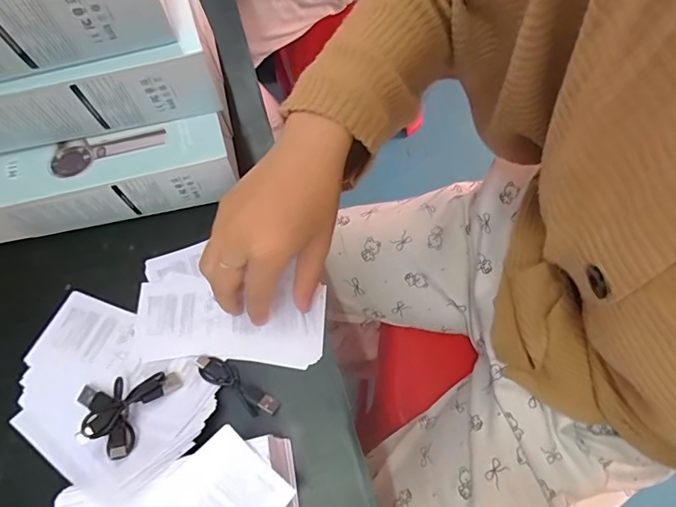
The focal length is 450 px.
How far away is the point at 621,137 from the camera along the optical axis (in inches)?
9.26

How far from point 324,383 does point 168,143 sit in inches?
8.18

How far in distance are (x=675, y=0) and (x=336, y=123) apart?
18.7 centimetres

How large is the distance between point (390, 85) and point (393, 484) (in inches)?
15.00

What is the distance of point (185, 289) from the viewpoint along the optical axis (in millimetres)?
354

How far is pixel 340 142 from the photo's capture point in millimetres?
296

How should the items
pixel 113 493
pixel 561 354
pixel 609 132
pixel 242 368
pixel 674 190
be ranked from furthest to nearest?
pixel 561 354, pixel 242 368, pixel 113 493, pixel 609 132, pixel 674 190

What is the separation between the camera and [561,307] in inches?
15.10

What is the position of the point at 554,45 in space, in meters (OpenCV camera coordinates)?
(0.144, -0.138, 0.289)

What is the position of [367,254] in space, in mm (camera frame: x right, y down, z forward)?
(35, 1, 512)

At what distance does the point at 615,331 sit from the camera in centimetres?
28.4

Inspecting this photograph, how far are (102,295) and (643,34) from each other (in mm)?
382

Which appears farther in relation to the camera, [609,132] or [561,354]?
[561,354]

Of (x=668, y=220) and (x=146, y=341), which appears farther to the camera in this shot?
(x=146, y=341)

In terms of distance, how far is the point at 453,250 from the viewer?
1.661 ft

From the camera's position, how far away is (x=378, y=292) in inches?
20.49

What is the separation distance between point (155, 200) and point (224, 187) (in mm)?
52

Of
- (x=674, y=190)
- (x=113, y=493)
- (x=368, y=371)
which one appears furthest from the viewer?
(x=368, y=371)

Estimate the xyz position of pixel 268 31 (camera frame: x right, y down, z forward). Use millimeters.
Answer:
(-122, -393, 813)

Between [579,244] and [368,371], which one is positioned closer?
[579,244]

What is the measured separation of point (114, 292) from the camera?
1.160 ft

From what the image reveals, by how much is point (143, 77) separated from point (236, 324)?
0.178m

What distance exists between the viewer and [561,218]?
0.294 m
